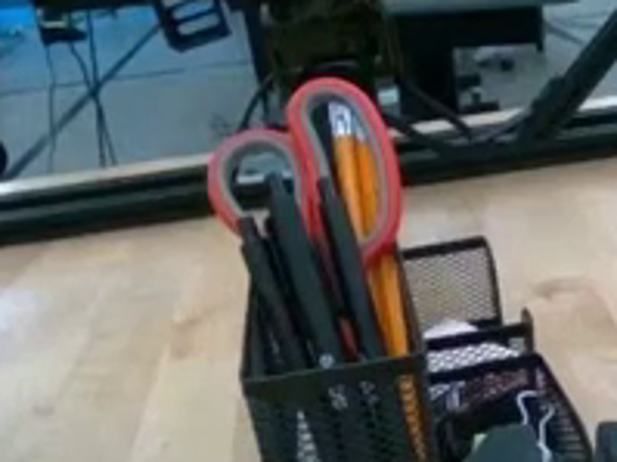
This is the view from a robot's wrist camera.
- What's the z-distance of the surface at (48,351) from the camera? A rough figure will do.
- ~58 cm
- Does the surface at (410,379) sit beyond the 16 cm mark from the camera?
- yep
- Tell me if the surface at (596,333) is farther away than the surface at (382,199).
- yep
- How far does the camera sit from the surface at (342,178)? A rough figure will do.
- ~37 cm
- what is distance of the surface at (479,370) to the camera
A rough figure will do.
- ~38 cm
